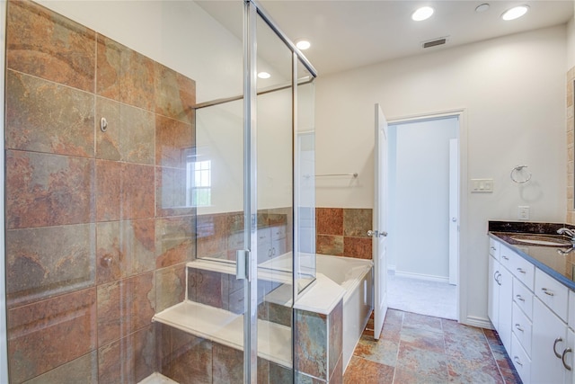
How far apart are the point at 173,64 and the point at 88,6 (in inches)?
21.2

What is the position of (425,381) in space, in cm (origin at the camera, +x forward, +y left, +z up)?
(176, -93, -127)

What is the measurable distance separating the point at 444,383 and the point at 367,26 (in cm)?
276

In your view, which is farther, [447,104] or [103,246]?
[447,104]

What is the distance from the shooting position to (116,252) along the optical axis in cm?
152

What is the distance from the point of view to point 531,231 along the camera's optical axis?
226cm

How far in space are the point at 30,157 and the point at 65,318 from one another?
780 mm

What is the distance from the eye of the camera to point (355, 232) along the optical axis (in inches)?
114

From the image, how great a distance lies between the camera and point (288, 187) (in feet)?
5.76

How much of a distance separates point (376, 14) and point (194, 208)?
210cm

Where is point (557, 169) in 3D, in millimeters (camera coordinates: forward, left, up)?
(2230, -2296, 191)

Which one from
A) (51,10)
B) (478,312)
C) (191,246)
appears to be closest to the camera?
(51,10)

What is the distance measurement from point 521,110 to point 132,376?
361cm

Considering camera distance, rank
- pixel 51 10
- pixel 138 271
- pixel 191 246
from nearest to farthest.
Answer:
pixel 51 10, pixel 138 271, pixel 191 246

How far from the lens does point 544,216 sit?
2.26 m

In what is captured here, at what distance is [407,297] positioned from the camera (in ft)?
10.5

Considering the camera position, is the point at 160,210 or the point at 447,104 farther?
the point at 447,104

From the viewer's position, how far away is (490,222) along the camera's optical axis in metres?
2.41

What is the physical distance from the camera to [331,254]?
3.00 meters

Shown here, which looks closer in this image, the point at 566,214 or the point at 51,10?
the point at 51,10

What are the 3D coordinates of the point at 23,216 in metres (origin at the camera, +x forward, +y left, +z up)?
(1.14, 1.14, -0.11)

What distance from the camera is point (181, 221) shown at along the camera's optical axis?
1925 mm

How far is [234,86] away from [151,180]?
0.93m
